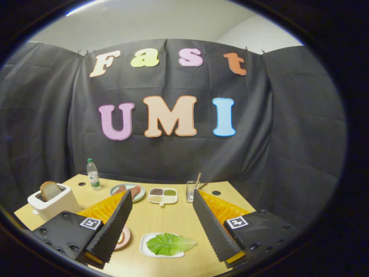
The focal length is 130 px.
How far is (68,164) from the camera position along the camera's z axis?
74.2 centimetres

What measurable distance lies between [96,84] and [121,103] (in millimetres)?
342

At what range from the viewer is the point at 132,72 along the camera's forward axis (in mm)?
779

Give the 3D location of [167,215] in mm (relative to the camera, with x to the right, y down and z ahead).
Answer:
(-64, 399, 466)

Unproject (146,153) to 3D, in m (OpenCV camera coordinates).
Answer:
(-0.272, 0.125, 0.867)

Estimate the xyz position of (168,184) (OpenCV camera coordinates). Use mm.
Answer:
(-105, 369, 826)

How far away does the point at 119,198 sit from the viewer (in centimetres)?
10.6

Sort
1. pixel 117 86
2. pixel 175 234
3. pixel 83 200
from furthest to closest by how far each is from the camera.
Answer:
pixel 117 86 → pixel 83 200 → pixel 175 234

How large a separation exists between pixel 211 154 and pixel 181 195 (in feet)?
1.35

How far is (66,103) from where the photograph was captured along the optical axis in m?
0.68

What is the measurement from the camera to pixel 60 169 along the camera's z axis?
0.62m

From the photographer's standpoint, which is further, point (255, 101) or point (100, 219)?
point (255, 101)

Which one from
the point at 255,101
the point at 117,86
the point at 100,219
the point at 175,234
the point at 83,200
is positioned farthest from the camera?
the point at 255,101

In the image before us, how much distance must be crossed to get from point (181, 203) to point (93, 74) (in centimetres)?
128.5

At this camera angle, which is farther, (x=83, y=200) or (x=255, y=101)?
(x=255, y=101)

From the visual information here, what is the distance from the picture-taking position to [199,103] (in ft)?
2.81

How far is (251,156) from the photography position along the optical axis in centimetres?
92.1

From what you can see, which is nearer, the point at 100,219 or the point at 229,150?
the point at 100,219

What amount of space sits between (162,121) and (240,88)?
0.71m

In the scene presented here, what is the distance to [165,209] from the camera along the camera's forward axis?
1.696 feet

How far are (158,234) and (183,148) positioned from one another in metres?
0.66

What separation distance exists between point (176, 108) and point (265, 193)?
3.802ft

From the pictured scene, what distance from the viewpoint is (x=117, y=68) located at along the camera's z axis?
0.76 meters
